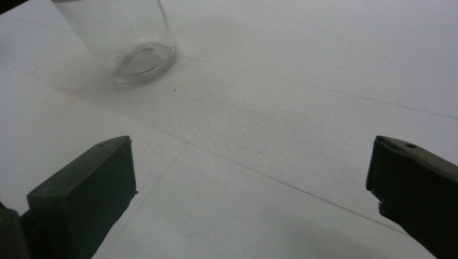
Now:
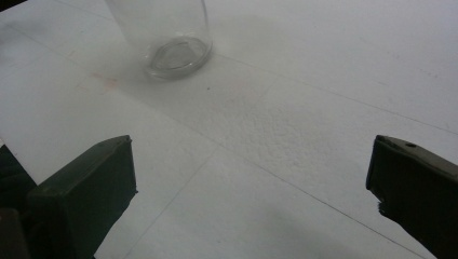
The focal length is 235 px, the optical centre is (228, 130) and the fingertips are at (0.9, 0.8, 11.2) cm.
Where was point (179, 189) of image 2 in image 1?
[150, 189]
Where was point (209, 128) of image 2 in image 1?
[176, 128]
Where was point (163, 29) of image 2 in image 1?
[124, 36]
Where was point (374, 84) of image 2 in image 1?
[331, 70]
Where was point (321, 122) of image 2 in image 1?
[283, 110]
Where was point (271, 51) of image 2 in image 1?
[234, 48]
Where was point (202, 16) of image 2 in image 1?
[163, 21]
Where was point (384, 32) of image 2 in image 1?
[338, 21]
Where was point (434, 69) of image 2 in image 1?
[384, 51]
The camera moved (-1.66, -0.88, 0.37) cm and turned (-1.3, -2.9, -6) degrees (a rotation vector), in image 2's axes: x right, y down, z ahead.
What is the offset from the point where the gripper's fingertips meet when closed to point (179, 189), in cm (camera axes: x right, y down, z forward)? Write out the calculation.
In image 1: (150, 189)
Lens distortion: small
Without the rotation = (150, 189) rotated by (1.3, 2.9, 6) degrees = (158, 175)
Parallax in x = 158 - 179 = -21 px
Pixels from centre = 158 - 228 = -70 px
Depth = (focal length * move right - pixels from centre * move ahead) / parallax = (235 * (-1.66) - (-70) * 0.37) / (-21) = (-390.1 - (-25.9)) / (-21) = -364.2 / (-21) = 17.3 cm
Right of the camera = (x - centre x) * depth / focal length = (179 - 228) * 17.3 / 235 = -3.6 cm
Down from the camera = (y - centre y) * depth / focal length = (189 - 130) * 17.3 / 235 = 4.3 cm
Offset = (right, down, depth) - fingertips = (-3.6, 4.3, 17.3) - (0.9, 0.8, 11.2) = (-4.5, 3.5, 6.1) cm
Would the fingertips close on that exact spot? no
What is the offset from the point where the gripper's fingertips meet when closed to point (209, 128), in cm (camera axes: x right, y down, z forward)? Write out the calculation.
In image 1: (176, 128)
Lens distortion: small
Without the rotation = (176, 128) rotated by (1.3, 2.9, 6) degrees = (189, 118)
Parallax in x = 189 - 209 = -20 px
Pixels from centre = 189 - 228 = -39 px
Depth = (focal length * move right - pixels from centre * move ahead) / parallax = (235 * (-1.66) - (-39) * 0.37) / (-20) = (-390.1 - (-14.43)) / (-20) = -375.67 / (-20) = 18.8 cm
Right of the camera = (x - centre x) * depth / focal length = (209 - 228) * 18.8 / 235 = -1.5 cm
Down from the camera = (y - centre y) * depth / focal length = (128 - 130) * 18.8 / 235 = -0.2 cm
Offset = (right, down, depth) - fingertips = (-1.5, -0.2, 18.8) - (0.9, 0.8, 11.2) = (-2.4, -1.0, 7.6) cm
Would the fingertips close on that exact spot? no
